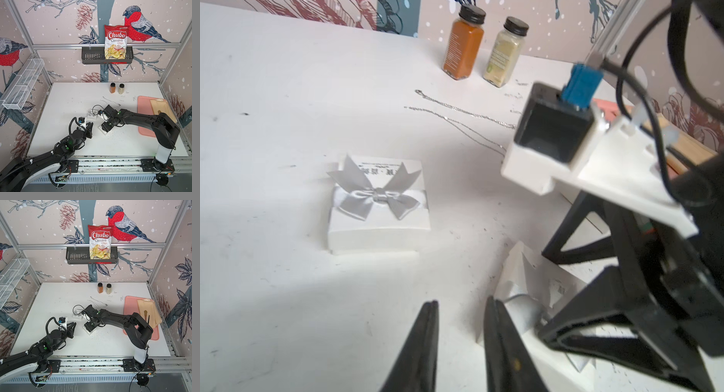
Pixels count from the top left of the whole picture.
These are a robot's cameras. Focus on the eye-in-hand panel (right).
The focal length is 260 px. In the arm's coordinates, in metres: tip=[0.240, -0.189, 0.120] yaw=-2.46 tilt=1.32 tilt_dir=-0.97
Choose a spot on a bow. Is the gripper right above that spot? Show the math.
Bow: at (379, 194)
Spot straight below the gripper: (407, 381)
Gap right in the picture ≈ -0.047 m
Gap up in the picture ≈ 0.101 m
Picture right, in the arm's axes = (cos(yaw), sin(yaw)) = (cos(-2.46), sin(-2.46)) = (-0.777, -0.630)
Picture up, in the arm's axes = (-sin(yaw), cos(yaw)) = (0.630, -0.777)
Move = gap right × picture right + gap up × picture up = -0.047 × (-0.777, -0.630) + 0.101 × (0.630, -0.777) = (0.100, -0.049) m
New position = tip + move = (0.240, -0.189) + (0.100, -0.049) = (0.340, -0.238) m
Length of the move = √(0.100² + (-0.049)²) = 0.111 m
Lined up (within 0.02 m)? 0.111 ≥ 0.02, so no
